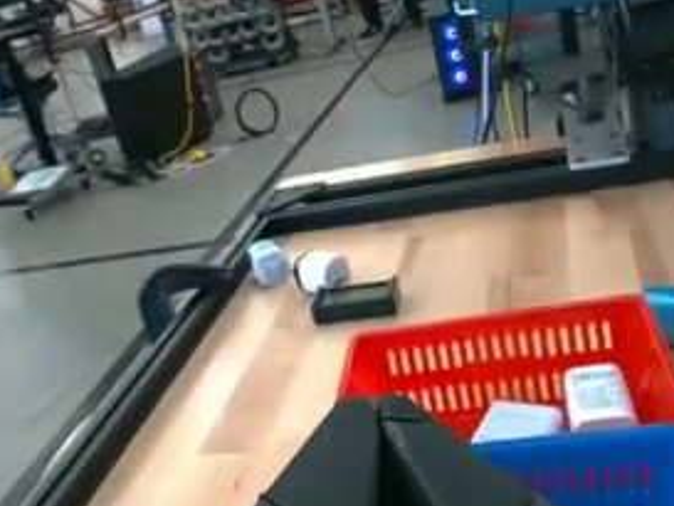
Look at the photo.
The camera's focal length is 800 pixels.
| farther of the spot at pixel (119, 104) and the spot at pixel (216, 23) | the spot at pixel (216, 23) |
| the spot at pixel (312, 351) depth from viewpoint | 55 cm |
| measured depth of the spot at pixel (16, 406) | 224 cm |
| camera range to the spot at pixel (593, 344) | 41 cm |
